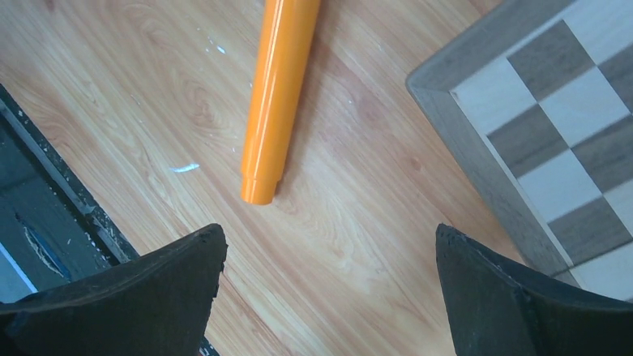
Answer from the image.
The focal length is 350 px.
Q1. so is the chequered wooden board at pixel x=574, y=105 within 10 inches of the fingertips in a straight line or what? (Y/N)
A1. Y.

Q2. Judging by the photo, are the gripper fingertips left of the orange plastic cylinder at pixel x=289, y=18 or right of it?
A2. Right.

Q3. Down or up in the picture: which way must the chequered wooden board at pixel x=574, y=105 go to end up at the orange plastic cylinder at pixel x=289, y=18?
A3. Up.

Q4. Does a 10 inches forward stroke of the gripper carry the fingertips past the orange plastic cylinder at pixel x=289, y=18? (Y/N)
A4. Y.

